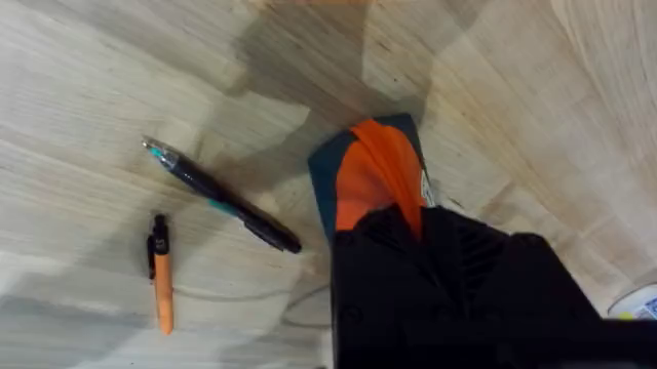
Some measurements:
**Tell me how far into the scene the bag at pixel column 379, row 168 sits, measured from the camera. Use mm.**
197

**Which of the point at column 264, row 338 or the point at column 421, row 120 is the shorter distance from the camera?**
point at column 421, row 120

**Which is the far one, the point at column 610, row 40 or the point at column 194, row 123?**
point at column 610, row 40

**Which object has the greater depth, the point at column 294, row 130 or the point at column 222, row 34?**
point at column 294, row 130

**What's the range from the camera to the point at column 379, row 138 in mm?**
205

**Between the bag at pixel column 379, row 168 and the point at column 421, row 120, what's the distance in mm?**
82

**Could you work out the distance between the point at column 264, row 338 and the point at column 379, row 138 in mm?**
290

